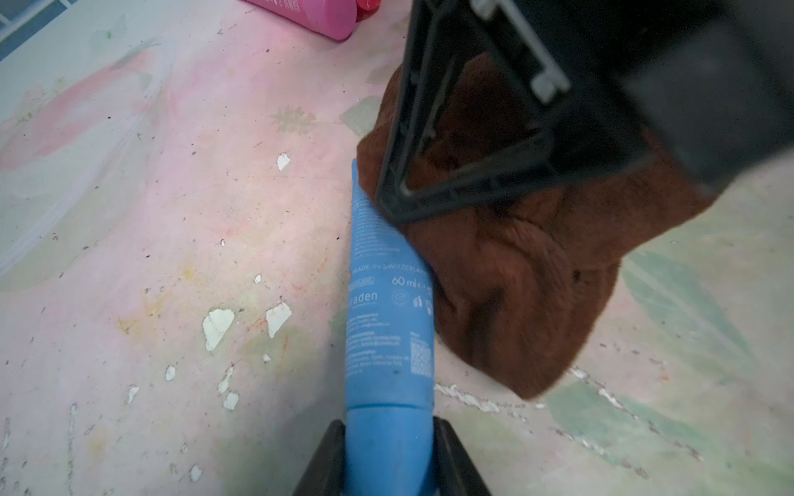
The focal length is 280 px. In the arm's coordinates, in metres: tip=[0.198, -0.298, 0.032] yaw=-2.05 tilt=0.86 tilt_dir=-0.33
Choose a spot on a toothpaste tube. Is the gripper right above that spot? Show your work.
Toothpaste tube: pixel (388, 309)
Going straight down, the gripper lands at: (389, 421)
Gap right in the picture ≈ 0.003 m
Gap up in the picture ≈ 0.032 m
Picture right, in the arm's axes = (cos(yaw), sin(yaw)) = (cos(-2.05), sin(-2.05)) = (-0.461, -0.887)
Picture up, in the arm's axes = (-sin(yaw), cos(yaw)) = (0.887, -0.461)
Move = gap right × picture right + gap up × picture up = 0.003 × (-0.461, -0.887) + 0.032 × (0.887, -0.461) = (0.027, -0.017) m
New position = tip + move = (0.198, -0.298) + (0.027, -0.017) = (0.225, -0.315) m
Length of the move = √(0.027² + (-0.017)²) = 0.032 m
Lined up (within 0.02 m)? 0.032 ≥ 0.02, so no
